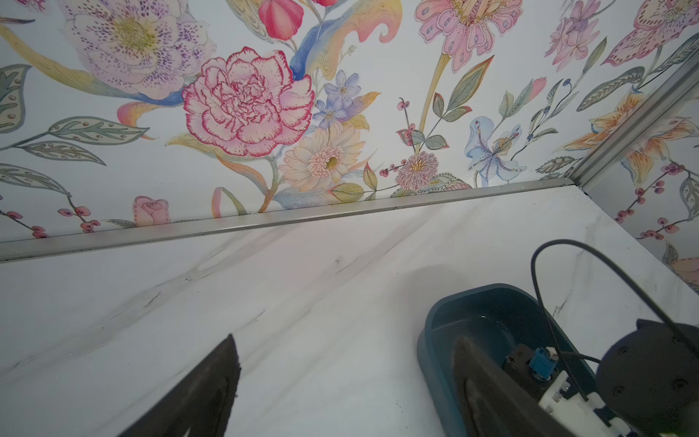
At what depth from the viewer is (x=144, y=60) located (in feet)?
0.82

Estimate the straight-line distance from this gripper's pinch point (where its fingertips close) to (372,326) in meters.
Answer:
0.24

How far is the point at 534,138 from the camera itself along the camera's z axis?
1.672ft

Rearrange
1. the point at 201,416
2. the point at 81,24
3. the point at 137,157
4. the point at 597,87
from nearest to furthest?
the point at 201,416 → the point at 81,24 → the point at 137,157 → the point at 597,87

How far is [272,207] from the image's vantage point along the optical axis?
0.43 metres

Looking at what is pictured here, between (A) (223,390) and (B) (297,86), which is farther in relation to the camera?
(B) (297,86)

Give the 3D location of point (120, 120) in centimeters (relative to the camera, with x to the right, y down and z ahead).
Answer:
(-25.8, -9.8, 27.9)

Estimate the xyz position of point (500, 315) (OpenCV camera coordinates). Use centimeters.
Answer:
(21.0, 13.1, 33.4)

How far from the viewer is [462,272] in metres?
0.39

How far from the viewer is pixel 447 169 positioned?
502 mm

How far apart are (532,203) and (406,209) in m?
0.28

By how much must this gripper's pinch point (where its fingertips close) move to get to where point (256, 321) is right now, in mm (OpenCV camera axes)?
(-110, 75, 209)

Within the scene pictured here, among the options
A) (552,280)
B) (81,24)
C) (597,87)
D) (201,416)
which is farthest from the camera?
(597,87)

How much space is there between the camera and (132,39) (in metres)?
0.24

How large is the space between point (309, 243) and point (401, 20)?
0.985 feet

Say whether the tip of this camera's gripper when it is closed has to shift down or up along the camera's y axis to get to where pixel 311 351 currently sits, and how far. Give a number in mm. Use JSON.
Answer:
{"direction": "down", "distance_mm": 104}

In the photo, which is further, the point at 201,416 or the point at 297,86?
the point at 297,86

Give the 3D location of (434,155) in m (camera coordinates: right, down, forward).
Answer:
(0.168, -0.100, 0.466)

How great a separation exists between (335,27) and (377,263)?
0.958 ft

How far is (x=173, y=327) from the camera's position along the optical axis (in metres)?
0.29

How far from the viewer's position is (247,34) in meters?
0.26

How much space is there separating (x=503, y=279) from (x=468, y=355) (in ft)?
1.22

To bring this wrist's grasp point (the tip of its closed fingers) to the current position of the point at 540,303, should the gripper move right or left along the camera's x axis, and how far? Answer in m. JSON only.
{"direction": "right", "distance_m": 0.233}

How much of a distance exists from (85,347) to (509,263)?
1.890 ft

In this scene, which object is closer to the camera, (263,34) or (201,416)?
(201,416)

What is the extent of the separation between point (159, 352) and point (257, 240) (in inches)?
6.42

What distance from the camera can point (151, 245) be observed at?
34.5cm
